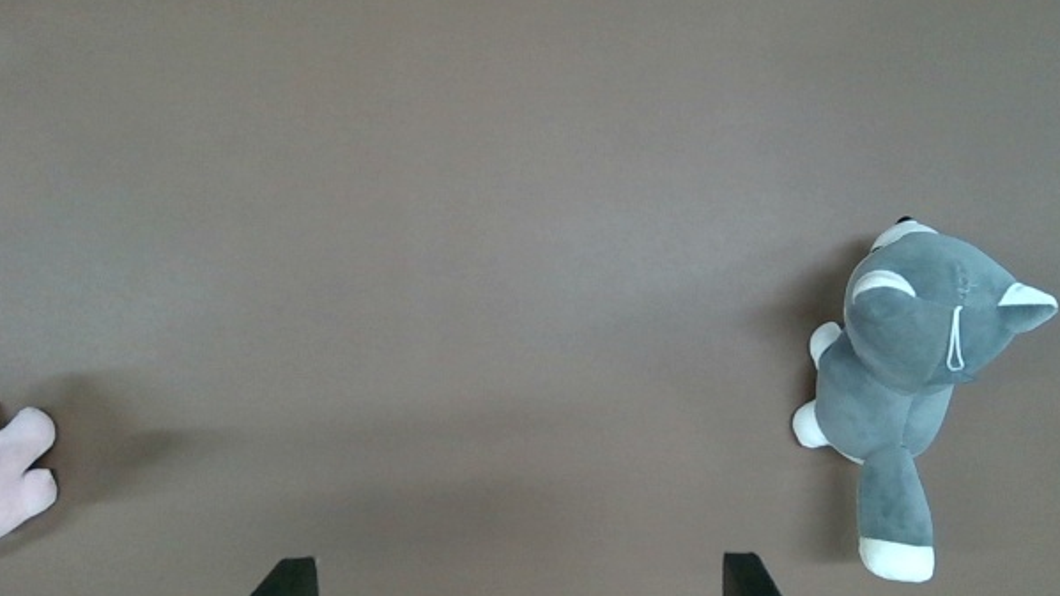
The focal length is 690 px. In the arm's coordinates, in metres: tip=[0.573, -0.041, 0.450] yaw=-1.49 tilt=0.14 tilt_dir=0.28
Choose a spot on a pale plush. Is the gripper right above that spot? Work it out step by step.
Pale plush: at (935, 306)
Where the gripper would land: (564, 392)
Error right in the image ≈ 0.259 m
Error up in the image ≈ 0.069 m
Image right, in the arm's axes = (cos(yaw), sin(yaw)) = (cos(-1.49), sin(-1.49)) = (0.081, -0.997)
Image up, in the arm's axes = (-sin(yaw), cos(yaw)) = (0.997, 0.081)
Move = error right * image right + error up * image up = 0.259 * (0.081, -0.997) + 0.069 * (0.997, 0.081) = (0.090, -0.253) m
New position = tip + move = (0.573, -0.041) + (0.090, -0.253) = (0.663, -0.294) m
Distance to move = sqrt(0.090^2 + (-0.253)^2) = 0.269 m
Lined up (within 0.02 m)? 0.269 >= 0.02, so no
